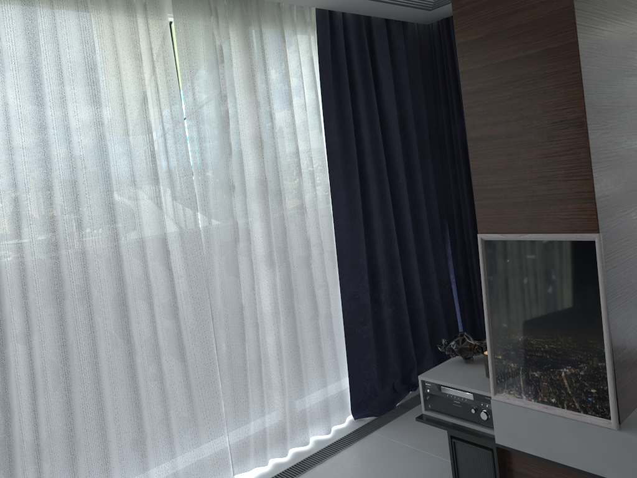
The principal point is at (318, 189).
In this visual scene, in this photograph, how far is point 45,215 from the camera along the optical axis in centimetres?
230

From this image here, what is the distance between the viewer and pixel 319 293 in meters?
3.34

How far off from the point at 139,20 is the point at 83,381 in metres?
1.69

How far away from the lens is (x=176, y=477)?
262 centimetres

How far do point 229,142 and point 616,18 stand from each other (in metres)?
1.85

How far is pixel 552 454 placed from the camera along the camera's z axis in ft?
7.03

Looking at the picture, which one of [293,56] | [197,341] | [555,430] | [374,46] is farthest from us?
[374,46]

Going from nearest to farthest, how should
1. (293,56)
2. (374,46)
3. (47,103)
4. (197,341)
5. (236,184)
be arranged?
(47,103)
(197,341)
(236,184)
(293,56)
(374,46)

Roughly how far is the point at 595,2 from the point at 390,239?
6.53 feet

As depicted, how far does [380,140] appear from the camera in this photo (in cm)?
366

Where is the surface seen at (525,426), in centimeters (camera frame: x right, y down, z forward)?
(84, 95, 222)

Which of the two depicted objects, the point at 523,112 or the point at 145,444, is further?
the point at 145,444

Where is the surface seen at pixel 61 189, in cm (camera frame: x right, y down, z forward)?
(-112, 0, 240)

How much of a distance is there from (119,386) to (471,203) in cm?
263

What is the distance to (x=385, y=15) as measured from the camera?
3.70 metres

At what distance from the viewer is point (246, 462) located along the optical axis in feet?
9.48

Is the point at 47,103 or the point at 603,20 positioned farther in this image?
the point at 47,103

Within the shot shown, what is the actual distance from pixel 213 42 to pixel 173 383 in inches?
68.3

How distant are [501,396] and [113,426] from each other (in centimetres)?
171

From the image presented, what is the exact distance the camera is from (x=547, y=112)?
6.79 ft

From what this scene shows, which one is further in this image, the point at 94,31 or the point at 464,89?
the point at 94,31

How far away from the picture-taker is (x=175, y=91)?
275 cm

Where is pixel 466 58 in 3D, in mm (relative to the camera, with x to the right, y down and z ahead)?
(621, -551, 2300)
